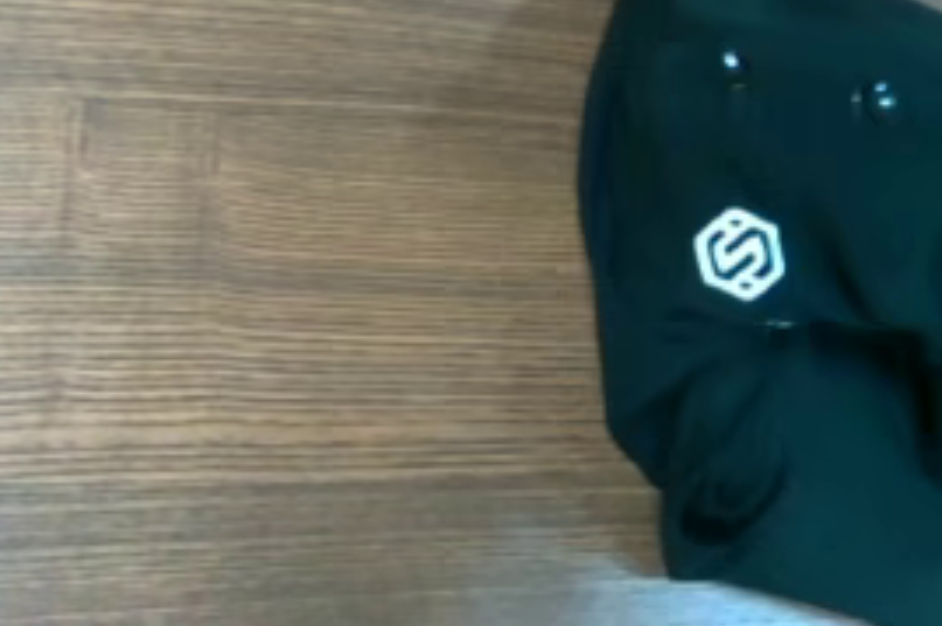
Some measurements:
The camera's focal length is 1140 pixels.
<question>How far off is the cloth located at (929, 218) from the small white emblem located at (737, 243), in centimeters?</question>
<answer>Around 5.2 cm</answer>
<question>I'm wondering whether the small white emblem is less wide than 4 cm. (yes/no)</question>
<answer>Yes</answer>
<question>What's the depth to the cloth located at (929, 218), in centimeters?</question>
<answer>Around 30.9 cm</answer>
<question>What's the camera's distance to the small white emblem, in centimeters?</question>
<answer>Around 31.4 cm</answer>
